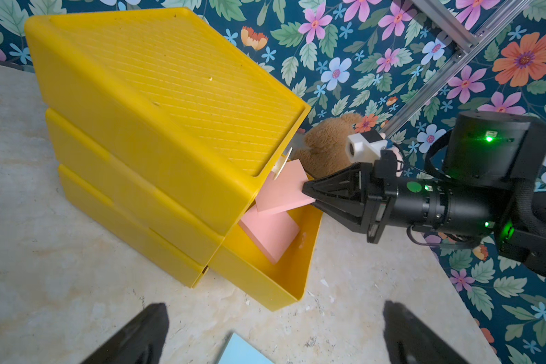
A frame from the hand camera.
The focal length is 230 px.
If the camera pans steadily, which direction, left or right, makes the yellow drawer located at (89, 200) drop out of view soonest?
right

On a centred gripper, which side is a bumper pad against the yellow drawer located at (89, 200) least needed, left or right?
right

